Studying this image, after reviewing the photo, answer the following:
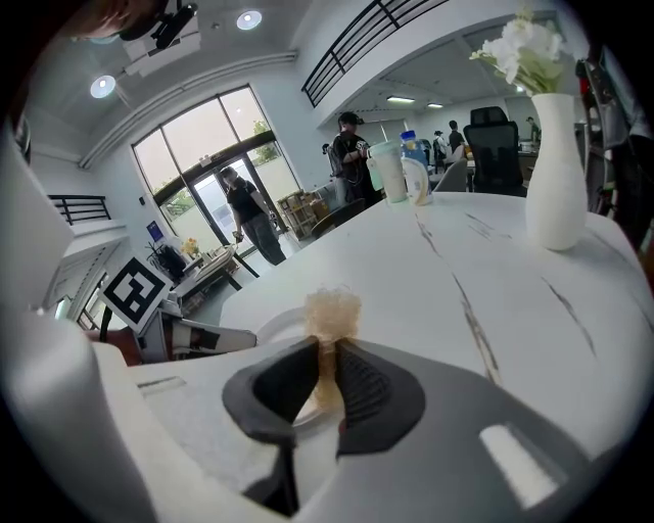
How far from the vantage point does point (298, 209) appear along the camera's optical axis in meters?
3.046

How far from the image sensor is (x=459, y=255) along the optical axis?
0.185m

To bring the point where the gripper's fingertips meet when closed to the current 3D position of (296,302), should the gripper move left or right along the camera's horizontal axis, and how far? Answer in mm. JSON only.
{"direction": "left", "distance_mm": 44}

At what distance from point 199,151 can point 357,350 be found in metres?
5.094

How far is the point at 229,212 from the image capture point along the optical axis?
356.0 cm

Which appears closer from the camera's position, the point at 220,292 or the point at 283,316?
the point at 283,316

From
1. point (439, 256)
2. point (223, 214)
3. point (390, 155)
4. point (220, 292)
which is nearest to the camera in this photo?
point (439, 256)

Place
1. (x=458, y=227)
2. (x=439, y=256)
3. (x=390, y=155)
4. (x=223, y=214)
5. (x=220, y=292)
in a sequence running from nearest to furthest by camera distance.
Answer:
(x=439, y=256) < (x=458, y=227) < (x=390, y=155) < (x=220, y=292) < (x=223, y=214)

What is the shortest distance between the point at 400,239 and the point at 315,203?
354.4cm

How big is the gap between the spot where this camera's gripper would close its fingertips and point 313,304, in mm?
21

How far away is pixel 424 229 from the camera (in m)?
0.279

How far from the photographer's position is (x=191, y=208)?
308.5cm

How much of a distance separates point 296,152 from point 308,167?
51.1 cm

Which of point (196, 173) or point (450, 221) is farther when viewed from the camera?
point (196, 173)

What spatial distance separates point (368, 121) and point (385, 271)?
643.6cm

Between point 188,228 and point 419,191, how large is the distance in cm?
478.7

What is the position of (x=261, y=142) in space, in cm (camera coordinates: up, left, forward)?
(321.6, 179.4, 340.8)

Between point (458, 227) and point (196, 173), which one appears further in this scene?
point (196, 173)

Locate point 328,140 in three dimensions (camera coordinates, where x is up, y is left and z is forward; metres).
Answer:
(3.665, -0.055, 4.010)

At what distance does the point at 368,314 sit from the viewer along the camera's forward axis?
0.180m

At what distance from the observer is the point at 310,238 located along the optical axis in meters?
3.144

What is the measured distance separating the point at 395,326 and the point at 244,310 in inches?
11.62

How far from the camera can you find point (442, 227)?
25.7 centimetres

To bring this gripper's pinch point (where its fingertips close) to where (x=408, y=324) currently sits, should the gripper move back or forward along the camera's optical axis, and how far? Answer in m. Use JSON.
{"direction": "forward", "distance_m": 0.041}

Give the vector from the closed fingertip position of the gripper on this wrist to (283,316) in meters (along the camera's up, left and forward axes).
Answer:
(-0.036, 0.062, 0.124)

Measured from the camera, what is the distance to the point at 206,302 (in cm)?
264.5

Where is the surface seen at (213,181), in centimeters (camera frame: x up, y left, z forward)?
(203.1, 293.0, 317.3)
